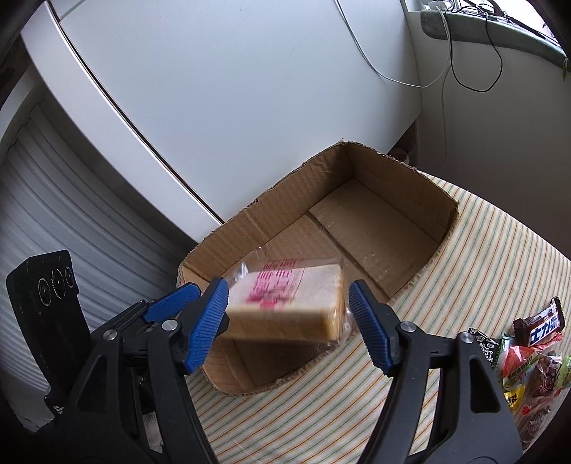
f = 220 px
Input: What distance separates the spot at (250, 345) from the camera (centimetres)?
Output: From where the picture was taken, the spot at (250, 345) is about 20.6 cm away.
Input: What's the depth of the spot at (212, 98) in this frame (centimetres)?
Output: Looking through the camera, the spot at (212, 98) is about 19.8 cm away.
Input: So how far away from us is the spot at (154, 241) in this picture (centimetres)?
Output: The estimated depth of the spot at (154, 241) from the camera is 35.3 cm.
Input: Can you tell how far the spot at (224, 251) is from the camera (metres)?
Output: The camera sees the spot at (224, 251) at a depth of 0.259 m.
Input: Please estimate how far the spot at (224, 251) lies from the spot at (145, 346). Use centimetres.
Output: The straight-line distance between the spot at (224, 251) and the spot at (145, 346) is 20.1 cm.
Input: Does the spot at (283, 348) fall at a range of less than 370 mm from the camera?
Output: Yes
